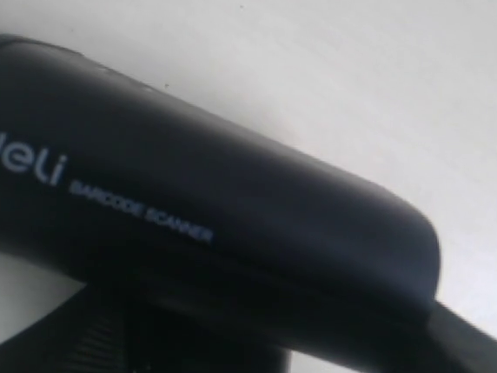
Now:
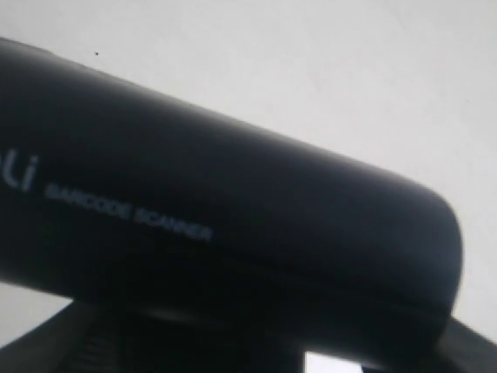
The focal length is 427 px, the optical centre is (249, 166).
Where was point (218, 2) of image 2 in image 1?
out of view
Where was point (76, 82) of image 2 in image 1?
moved
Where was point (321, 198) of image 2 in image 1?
moved
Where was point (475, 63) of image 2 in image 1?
out of view
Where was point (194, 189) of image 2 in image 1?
moved
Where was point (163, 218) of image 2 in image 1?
moved
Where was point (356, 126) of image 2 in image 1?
out of view
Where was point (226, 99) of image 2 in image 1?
out of view
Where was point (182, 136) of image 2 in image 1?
moved
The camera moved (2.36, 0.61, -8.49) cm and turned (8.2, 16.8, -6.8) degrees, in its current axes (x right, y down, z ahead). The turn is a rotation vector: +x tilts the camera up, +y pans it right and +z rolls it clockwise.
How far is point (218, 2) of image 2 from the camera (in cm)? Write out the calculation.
Same point in image 1: out of view, so can't triangulate
Depth ≈ 26.1 cm
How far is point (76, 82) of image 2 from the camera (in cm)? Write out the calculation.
Same point in image 1: it moved, so can't triangulate
Depth ≈ 6.3 cm
